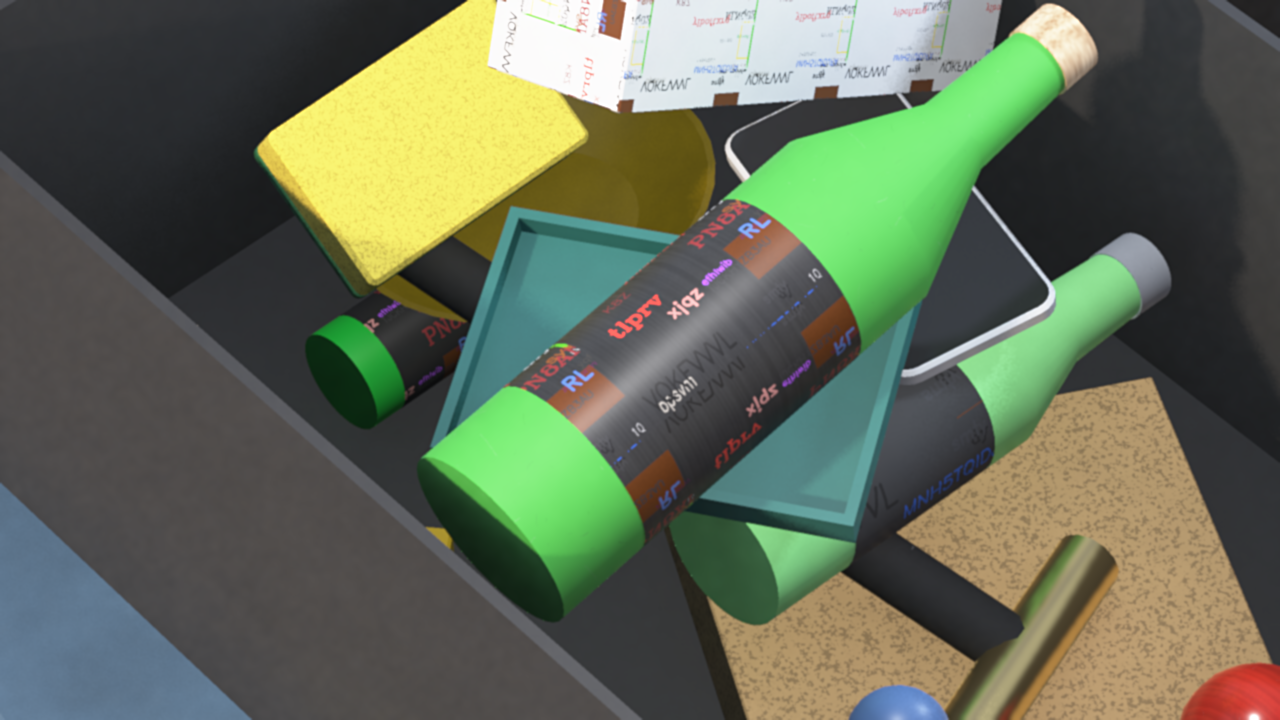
camera depth of the sponge at [415, 149]: 1.69m
far object the bottle at [728, 331] vs pixel [335, 58]: Pixel [335, 58]
depth of pixel [42, 318]: 1.68m
